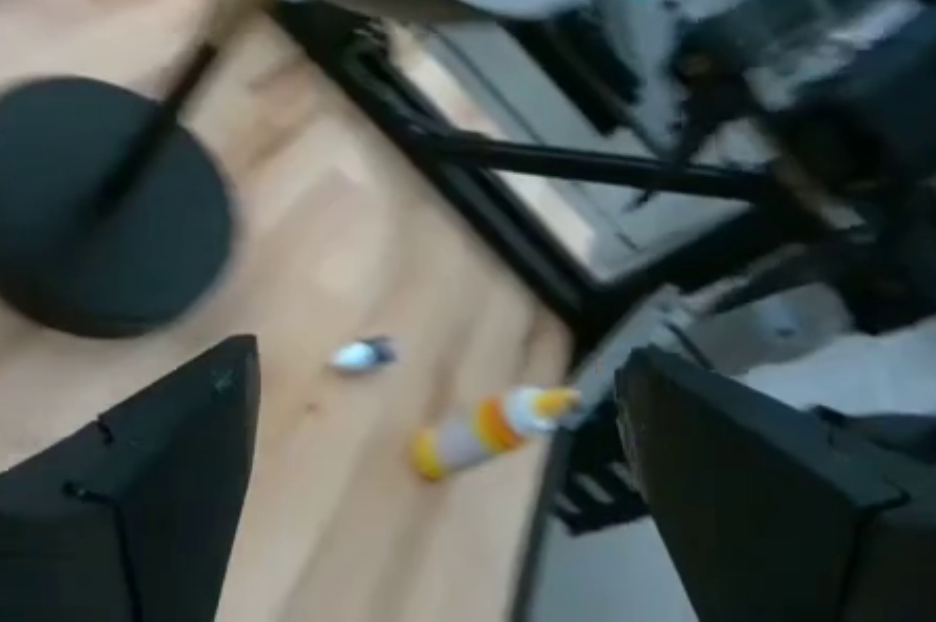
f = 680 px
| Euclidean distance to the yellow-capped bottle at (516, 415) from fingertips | 30 cm. |
